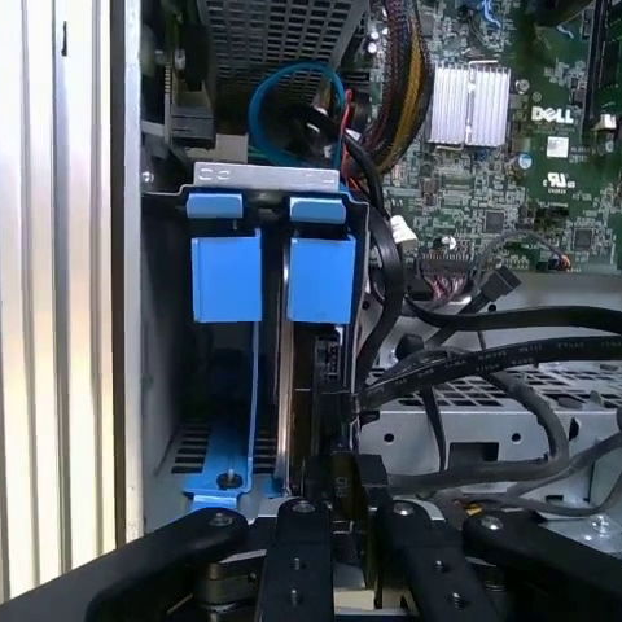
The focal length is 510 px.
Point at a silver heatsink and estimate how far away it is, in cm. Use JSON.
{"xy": [471, 100], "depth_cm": 28.3}
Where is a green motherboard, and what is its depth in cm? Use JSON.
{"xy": [620, 201], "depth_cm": 30.8}
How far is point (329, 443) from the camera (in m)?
0.170
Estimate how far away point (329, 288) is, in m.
0.160
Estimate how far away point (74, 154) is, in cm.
29.3
